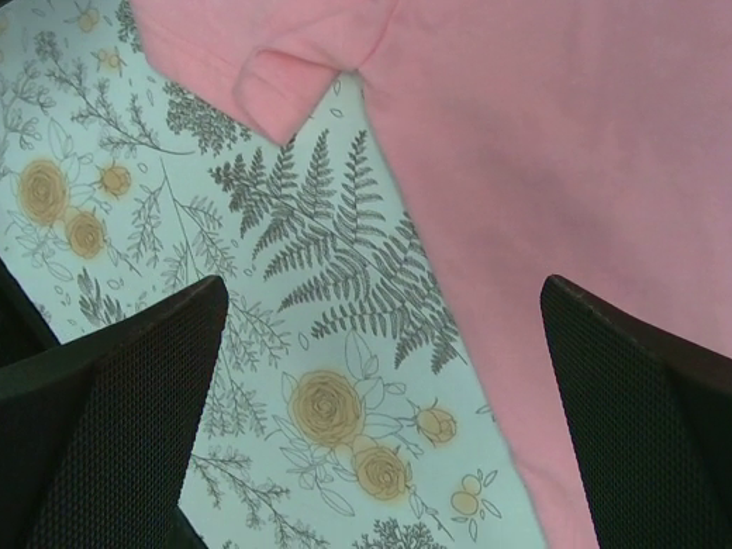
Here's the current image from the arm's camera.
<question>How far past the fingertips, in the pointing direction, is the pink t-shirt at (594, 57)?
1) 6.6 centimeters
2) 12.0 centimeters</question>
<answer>2) 12.0 centimeters</answer>
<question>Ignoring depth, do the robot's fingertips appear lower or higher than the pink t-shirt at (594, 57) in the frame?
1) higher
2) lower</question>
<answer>2) lower</answer>
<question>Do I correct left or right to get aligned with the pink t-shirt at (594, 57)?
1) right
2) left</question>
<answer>1) right</answer>
